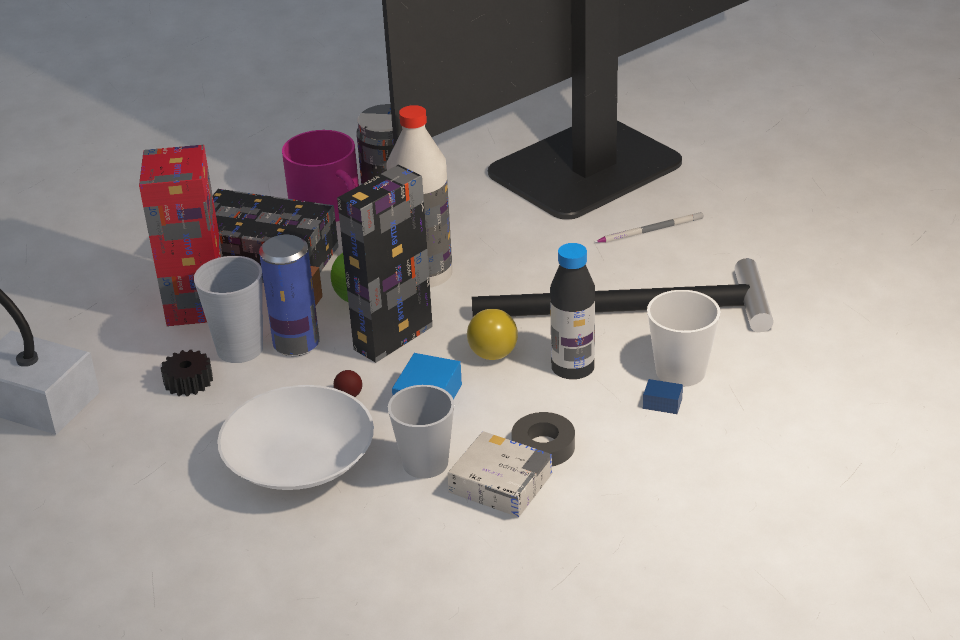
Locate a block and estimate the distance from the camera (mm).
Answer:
[662, 396], 1634 mm

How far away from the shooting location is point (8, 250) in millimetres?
1946

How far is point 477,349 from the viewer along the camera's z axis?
67.01 inches

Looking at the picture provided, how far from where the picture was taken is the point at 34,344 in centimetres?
168.5

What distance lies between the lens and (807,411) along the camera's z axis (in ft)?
5.37

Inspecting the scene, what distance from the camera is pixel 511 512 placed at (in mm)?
1523

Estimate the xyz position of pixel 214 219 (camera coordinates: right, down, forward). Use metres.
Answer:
(-0.306, -0.116, 1.790)

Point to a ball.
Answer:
(348, 382)

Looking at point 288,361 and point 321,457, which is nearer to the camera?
point 321,457

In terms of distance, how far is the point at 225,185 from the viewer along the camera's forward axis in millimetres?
2053

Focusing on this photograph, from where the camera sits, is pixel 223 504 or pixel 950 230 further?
pixel 950 230

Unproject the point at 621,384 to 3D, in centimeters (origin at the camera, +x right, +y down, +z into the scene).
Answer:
(15.3, 7.0, 168.4)

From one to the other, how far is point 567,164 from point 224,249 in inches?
18.75

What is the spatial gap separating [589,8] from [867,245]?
442 mm

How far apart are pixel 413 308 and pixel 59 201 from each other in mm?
579

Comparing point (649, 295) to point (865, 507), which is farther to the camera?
point (649, 295)

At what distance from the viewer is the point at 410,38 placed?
5.743ft

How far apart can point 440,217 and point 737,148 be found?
1.619 feet

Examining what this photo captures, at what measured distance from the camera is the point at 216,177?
207.1 cm
